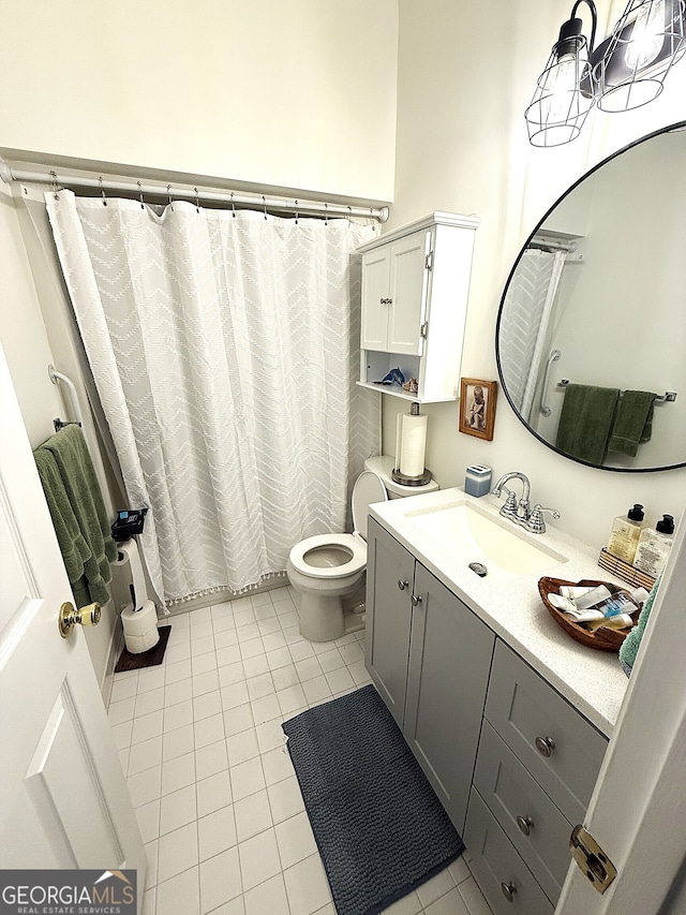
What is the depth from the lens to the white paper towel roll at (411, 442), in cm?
171.6
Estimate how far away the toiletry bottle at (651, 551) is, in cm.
92.2
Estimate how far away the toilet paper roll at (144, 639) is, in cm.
184.4
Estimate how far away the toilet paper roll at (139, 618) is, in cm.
181.7
